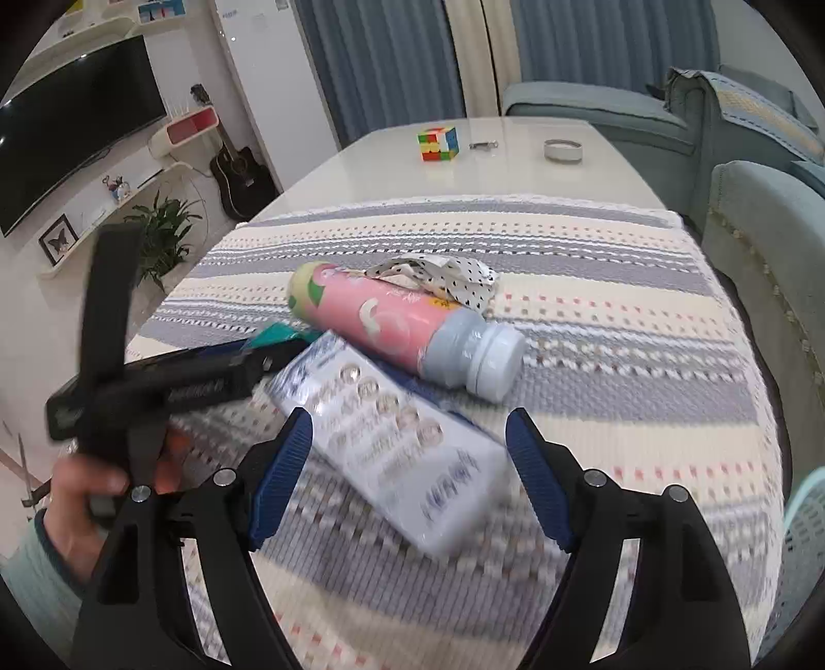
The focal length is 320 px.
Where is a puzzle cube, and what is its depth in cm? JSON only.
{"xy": [439, 145], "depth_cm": 49.9}
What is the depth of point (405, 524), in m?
0.110
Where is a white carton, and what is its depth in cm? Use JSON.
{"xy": [397, 438], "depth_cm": 13.6}
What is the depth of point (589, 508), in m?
0.063
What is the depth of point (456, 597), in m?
0.109
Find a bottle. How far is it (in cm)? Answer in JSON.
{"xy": [397, 325], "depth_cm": 17.6}
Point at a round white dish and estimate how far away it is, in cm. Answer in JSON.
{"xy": [563, 151], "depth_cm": 42.6}
